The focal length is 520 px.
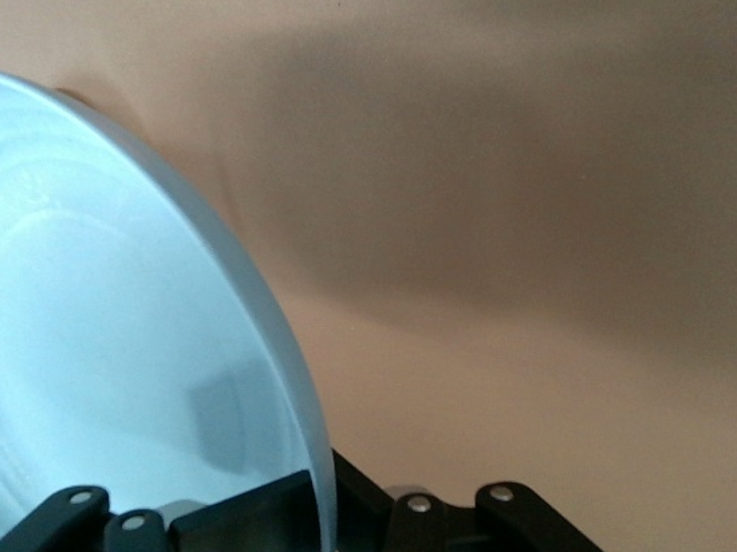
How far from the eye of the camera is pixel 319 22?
315 millimetres

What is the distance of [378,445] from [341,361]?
9.8 cm

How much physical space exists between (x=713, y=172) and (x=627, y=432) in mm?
178

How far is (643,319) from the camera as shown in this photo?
29.5 centimetres

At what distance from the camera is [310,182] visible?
0.385 m

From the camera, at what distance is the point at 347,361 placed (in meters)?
0.463

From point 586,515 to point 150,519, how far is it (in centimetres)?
37.8

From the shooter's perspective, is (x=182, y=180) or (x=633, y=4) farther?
(x=633, y=4)

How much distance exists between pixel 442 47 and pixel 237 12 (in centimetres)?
15.3

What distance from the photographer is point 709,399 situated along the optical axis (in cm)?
29.7

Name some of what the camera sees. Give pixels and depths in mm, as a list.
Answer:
- blue plate [89,349]: 169 mm

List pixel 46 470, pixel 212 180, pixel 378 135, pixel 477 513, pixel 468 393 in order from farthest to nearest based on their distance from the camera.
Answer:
1. pixel 212 180
2. pixel 468 393
3. pixel 378 135
4. pixel 46 470
5. pixel 477 513

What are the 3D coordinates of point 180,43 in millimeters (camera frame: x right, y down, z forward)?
(-143, -177, 388)

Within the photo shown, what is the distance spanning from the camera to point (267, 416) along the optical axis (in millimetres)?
145

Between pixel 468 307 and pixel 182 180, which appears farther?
pixel 468 307

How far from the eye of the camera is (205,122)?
1.360 ft

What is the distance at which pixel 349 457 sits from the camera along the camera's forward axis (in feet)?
1.767

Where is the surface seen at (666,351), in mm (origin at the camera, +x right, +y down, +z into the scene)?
(170, 43, 297)
